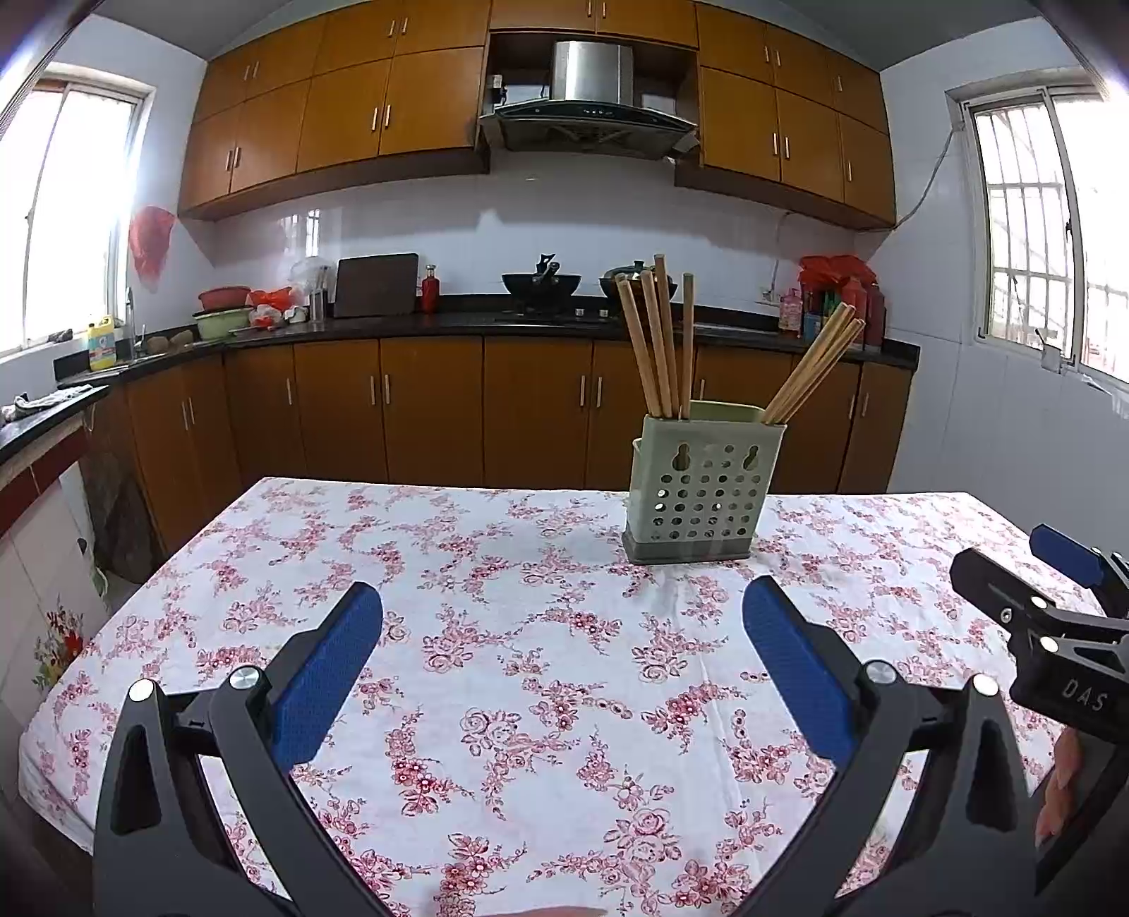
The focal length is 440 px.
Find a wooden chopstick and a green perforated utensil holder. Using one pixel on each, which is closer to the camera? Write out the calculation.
Wooden chopstick: at (633, 317), depth ≈ 28.6 cm
Green perforated utensil holder: at (699, 472), depth ≈ 37.1 cm
Comparison: 28.6 < 37.1
Closer to the camera: wooden chopstick
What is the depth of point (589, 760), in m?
0.206
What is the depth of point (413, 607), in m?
0.324
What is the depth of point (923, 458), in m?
1.520
